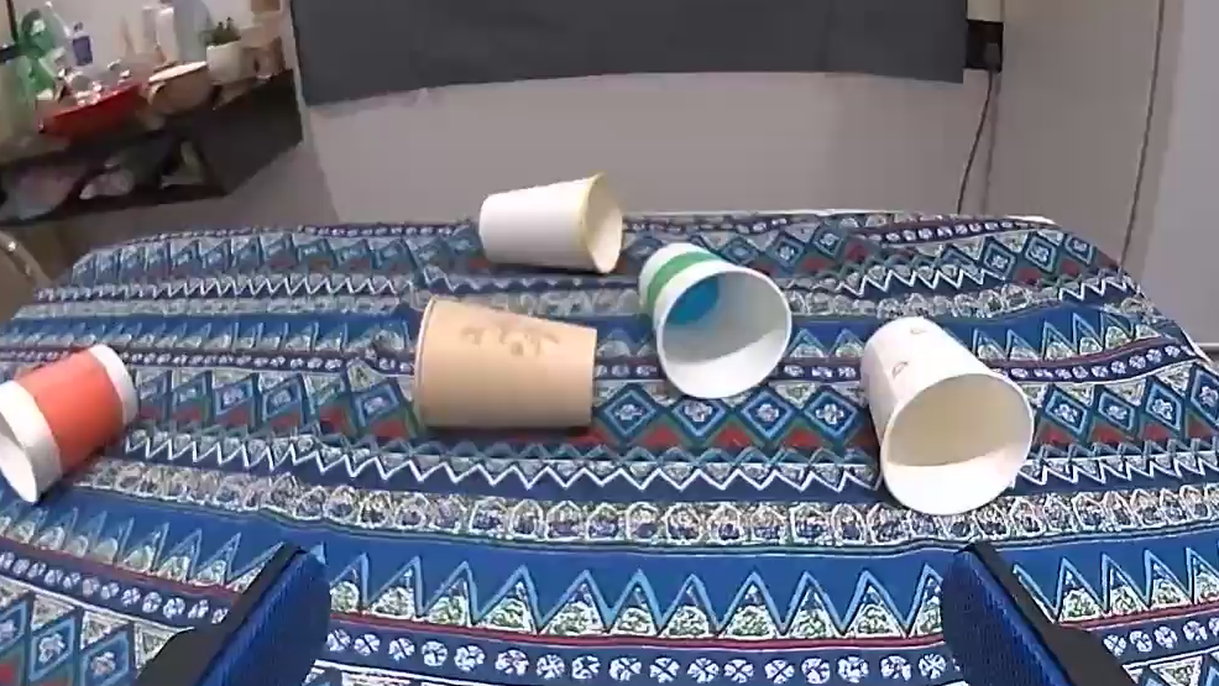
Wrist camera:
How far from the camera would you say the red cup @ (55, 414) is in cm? Approximately 33.7 centimeters.
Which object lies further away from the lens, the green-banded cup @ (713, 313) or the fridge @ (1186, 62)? Probably the fridge.
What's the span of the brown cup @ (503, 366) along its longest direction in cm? around 9.0 centimeters
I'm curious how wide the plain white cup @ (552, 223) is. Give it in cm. I'd estimate 6.2 centimeters.
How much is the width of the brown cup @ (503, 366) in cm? 6.1 centimeters
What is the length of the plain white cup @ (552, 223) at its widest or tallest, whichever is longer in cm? My estimate is 11.0 centimeters.
